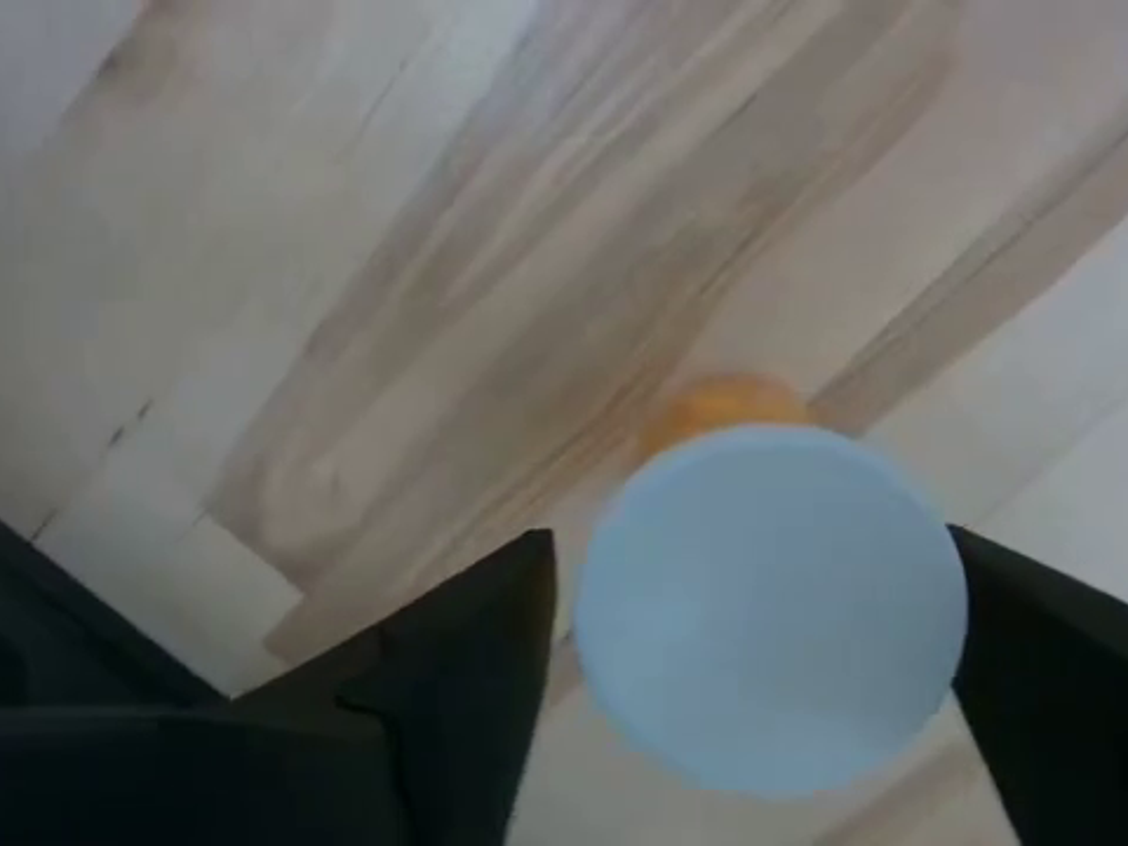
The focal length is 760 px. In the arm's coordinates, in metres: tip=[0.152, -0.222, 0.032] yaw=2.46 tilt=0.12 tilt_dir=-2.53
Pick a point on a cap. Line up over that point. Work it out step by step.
Cap: pixel (769, 614)
Spot straight below the gripper: (740, 562)
Gap right in the image ≈ 0.001 m
Gap up in the image ≈ 0.002 m
Image right, in the arm's axes = (cos(yaw), sin(yaw)) = (cos(2.46), sin(2.46)) = (-0.777, 0.630)
Image up, in the arm's axes = (-sin(yaw), cos(yaw)) = (-0.630, -0.777)
Move = gap right × image right + gap up × image up = 0.001 × (-0.777, 0.630) + 0.002 × (-0.630, -0.777) = (-0.002, -0.001) m
Goal = tip + move = (0.152, -0.222) + (-0.002, -0.001) = (0.150, -0.223) m
Distance to move = √((-0.002)² + (-0.001)²) = 0.002 m
Already lined up (within 0.02 m)? 0.002 < 0.02, so yes
